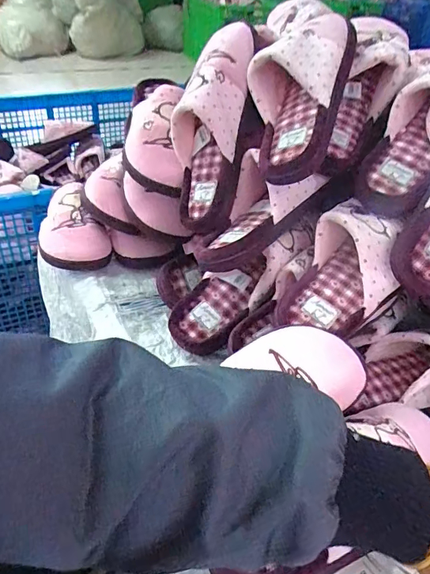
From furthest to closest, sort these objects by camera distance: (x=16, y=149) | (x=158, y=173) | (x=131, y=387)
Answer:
(x=16, y=149), (x=158, y=173), (x=131, y=387)

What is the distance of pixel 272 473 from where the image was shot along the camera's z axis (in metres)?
0.243

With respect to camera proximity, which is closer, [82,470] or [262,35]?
[82,470]

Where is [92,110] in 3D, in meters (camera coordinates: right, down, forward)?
(-0.377, -0.546, 1.403)

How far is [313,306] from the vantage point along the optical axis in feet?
1.521

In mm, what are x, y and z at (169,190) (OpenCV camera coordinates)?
(-58, -124, 583)

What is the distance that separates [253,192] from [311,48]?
0.530ft

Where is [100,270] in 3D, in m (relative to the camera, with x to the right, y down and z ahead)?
(-0.164, -0.023, 0.653)

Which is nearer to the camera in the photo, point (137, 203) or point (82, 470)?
point (82, 470)

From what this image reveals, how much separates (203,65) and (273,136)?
11.6 centimetres

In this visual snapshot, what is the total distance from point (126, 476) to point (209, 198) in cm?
36.5

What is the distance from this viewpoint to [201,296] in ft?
1.801

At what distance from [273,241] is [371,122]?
7.52 inches

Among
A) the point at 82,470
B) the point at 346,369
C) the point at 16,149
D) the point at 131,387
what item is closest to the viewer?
the point at 82,470

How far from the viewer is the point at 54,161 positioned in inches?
50.74

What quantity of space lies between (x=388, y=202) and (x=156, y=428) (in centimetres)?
36.7

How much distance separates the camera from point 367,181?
0.490 metres

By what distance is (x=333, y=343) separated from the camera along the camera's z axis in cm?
40.6

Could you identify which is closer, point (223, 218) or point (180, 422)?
point (180, 422)

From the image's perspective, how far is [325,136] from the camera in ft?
1.511

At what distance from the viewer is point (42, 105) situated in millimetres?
1319

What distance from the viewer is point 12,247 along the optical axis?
86.8 cm

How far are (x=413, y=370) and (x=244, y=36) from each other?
41.9 centimetres
